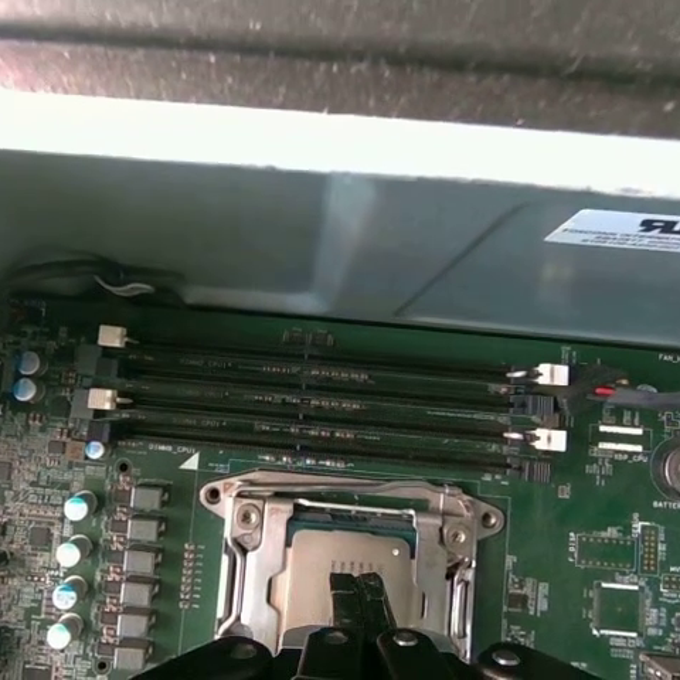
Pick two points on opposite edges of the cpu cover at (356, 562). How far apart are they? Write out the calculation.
Actual span ≈ 8.3 cm
Endpoints: (221, 559), (476, 566)
Span in the image = sqrt((476 - 221)^2 + (566 - 559)^2) = 255 px
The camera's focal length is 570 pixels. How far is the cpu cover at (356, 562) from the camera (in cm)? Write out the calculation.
Distance from the camera = focal length * actual span / span in the image = 570 * 8.3 / 255 = 18.6 cm
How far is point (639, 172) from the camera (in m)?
0.049
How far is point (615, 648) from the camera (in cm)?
18.5
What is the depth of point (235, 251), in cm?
14.1
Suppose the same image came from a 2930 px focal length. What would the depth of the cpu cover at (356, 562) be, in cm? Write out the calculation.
Distance from the camera = focal length * actual span / span in the image = 2930 * 8.3 / 255 = 95.4 cm
